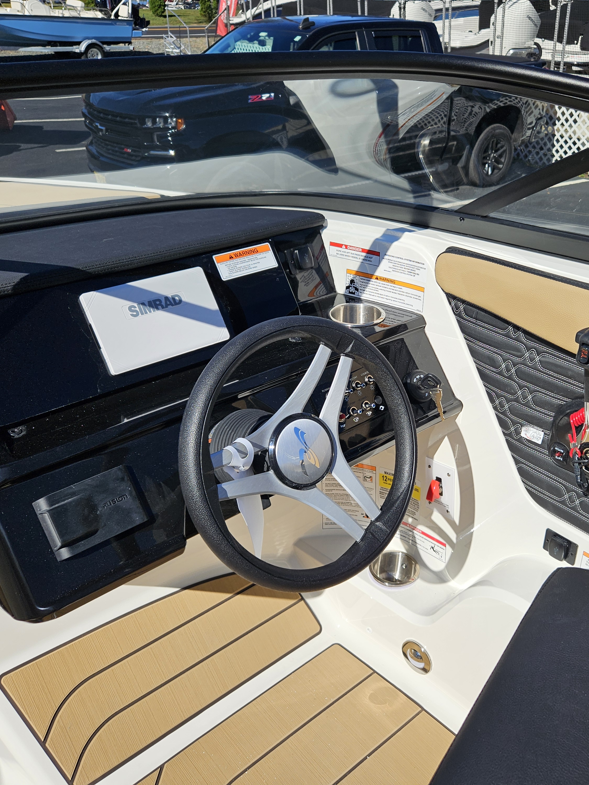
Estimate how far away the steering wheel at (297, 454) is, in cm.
91.6
